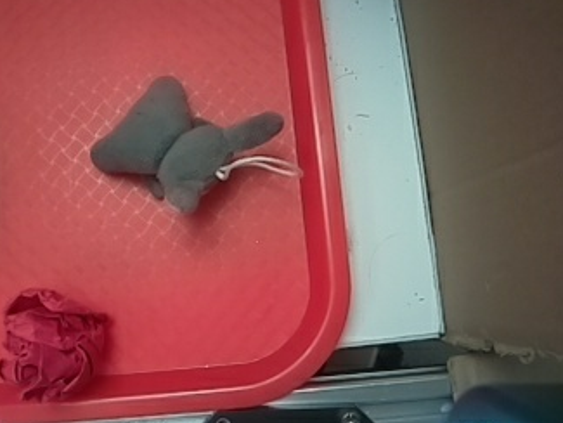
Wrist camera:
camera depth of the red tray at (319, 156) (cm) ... 29
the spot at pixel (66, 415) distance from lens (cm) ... 27
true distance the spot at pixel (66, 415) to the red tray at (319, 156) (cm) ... 18
